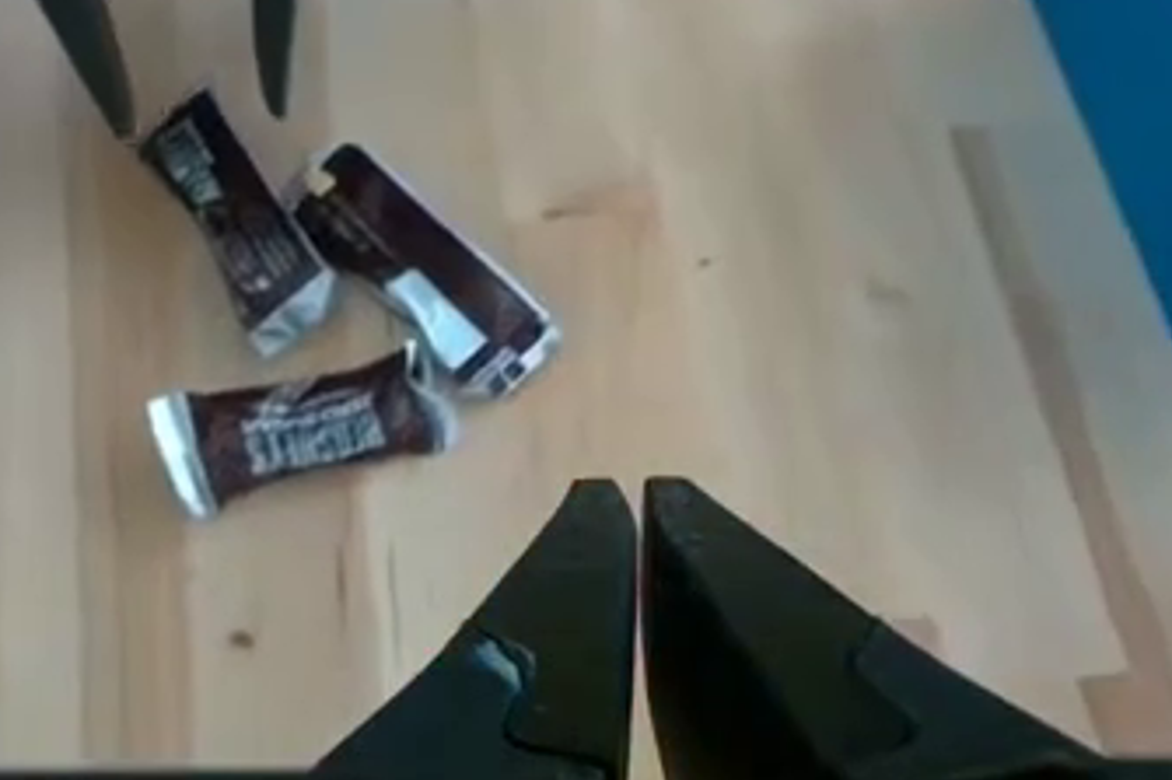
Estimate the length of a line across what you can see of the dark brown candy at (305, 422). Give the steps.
Real size ≈ 6.6 cm
Edges: (167, 461), (430, 388)
Apparent size = √((430 - 167)² + (461 - 388)²) = 273 px
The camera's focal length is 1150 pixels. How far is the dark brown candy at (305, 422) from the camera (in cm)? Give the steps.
Distance from the camera = focal length · real size / apparent size = 1150 · 6.6 / 273 = 27.8 cm
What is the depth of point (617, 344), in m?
0.304
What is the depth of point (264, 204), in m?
0.300
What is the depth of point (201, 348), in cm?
30.2
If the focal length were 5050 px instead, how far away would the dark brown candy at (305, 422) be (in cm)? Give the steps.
Distance from the camera = focal length · real size / apparent size = 5050 · 6.6 / 273 = 122.1 cm
